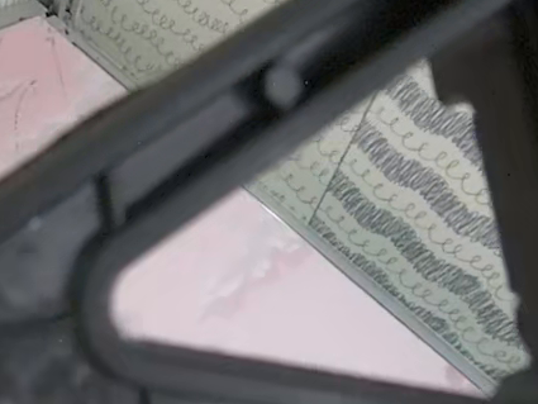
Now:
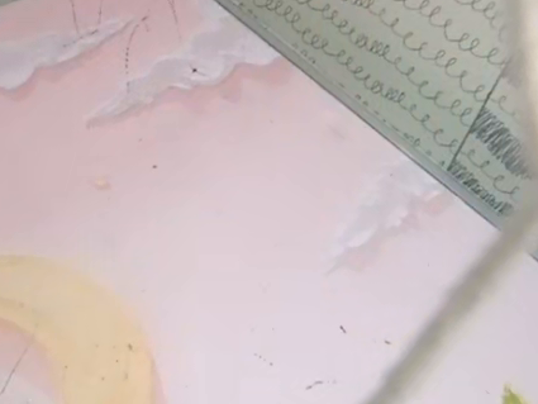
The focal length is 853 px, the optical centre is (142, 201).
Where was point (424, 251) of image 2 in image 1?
[284, 299]
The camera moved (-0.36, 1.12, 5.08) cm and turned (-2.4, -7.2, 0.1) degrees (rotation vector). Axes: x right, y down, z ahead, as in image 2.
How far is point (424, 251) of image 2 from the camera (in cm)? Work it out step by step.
Same point in image 1: (284, 299)
Lens distortion: small, but non-square pixels can throw off triangulation
Depth by eye ≈ 60.1 cm
